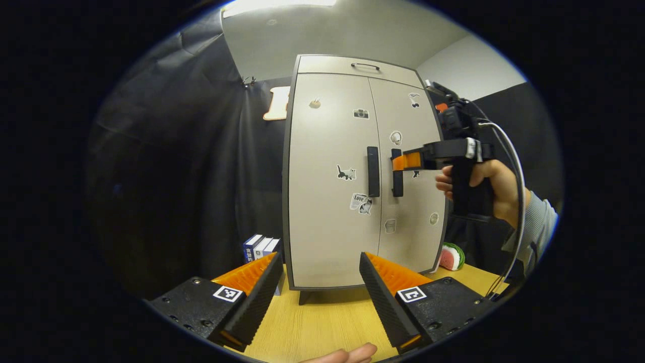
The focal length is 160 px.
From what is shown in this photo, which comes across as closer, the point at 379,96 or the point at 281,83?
the point at 379,96

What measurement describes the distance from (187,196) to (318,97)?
2.003ft

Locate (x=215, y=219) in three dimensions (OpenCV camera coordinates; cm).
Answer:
(-50.9, 19.2, 63.4)

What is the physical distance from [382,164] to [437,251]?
1.348 feet

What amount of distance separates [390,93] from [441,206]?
464 mm

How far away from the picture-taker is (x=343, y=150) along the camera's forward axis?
0.42 metres

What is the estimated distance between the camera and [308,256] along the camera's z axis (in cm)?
40.1

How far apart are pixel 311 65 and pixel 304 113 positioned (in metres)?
0.26

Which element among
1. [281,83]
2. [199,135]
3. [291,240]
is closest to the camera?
[291,240]

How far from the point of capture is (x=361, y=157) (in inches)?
16.46

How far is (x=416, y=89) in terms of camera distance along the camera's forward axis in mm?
443

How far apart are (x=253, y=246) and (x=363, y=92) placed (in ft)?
2.28

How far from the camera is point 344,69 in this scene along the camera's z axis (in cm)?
44.0

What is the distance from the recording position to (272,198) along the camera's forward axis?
855mm

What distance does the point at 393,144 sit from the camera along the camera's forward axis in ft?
1.39

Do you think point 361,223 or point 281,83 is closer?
point 361,223

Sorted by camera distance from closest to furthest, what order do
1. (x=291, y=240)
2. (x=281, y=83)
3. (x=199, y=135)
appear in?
(x=291, y=240), (x=199, y=135), (x=281, y=83)

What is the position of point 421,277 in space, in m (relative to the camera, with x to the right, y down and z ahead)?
(0.073, 0.078, 0.082)

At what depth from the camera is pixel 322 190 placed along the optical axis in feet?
1.35

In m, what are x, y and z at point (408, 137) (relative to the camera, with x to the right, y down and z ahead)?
(0.264, -0.161, 0.426)

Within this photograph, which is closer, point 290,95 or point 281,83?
point 290,95

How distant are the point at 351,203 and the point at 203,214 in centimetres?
62.2

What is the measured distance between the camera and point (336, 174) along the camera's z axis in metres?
0.41
